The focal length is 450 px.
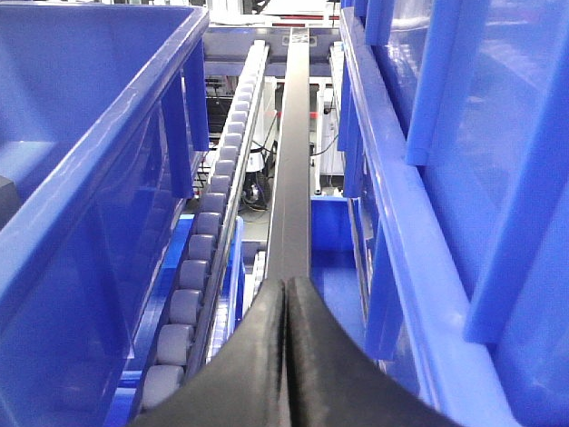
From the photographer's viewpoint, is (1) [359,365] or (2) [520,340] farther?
(2) [520,340]

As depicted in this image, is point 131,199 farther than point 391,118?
Yes

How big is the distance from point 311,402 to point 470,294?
0.347 ft

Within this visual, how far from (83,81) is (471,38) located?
46.7 cm

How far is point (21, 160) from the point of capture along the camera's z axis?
529 millimetres

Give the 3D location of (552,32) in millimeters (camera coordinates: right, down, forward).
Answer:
(69, -47, 116)

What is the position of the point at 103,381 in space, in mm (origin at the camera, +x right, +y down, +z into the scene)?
(-109, 101, 277)

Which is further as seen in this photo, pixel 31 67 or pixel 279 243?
pixel 31 67

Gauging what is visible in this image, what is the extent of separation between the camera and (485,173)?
0.495 ft

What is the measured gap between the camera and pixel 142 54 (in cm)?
49.1

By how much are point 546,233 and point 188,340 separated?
0.313m

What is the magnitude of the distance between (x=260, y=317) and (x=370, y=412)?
35mm

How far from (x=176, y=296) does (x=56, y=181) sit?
21.5cm

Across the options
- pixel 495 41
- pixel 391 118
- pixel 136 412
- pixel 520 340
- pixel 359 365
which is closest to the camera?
pixel 359 365

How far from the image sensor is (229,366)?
76 mm

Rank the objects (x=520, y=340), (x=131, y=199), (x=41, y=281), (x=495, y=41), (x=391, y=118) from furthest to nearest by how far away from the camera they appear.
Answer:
(x=131, y=199), (x=391, y=118), (x=41, y=281), (x=495, y=41), (x=520, y=340)

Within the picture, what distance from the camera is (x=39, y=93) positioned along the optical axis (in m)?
0.525

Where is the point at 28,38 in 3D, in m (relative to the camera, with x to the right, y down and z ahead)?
(-0.279, -0.191, 0.487)

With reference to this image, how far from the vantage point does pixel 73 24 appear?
0.476 meters

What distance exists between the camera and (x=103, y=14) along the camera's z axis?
1.536ft

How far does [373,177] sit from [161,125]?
0.232 metres

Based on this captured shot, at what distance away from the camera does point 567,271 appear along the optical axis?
10.0 cm

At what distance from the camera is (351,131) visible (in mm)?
506
